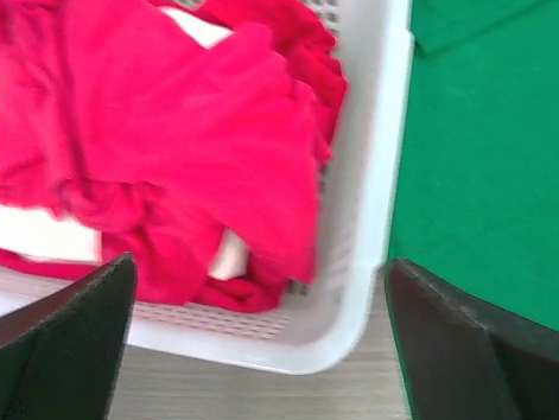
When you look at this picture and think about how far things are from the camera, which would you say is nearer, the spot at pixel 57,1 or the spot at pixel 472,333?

the spot at pixel 472,333

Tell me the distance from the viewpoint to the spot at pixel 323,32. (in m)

about 0.333 m

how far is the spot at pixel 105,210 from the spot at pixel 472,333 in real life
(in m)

about 0.257 m

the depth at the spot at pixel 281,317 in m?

about 0.310 m

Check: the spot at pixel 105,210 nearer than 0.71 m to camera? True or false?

true

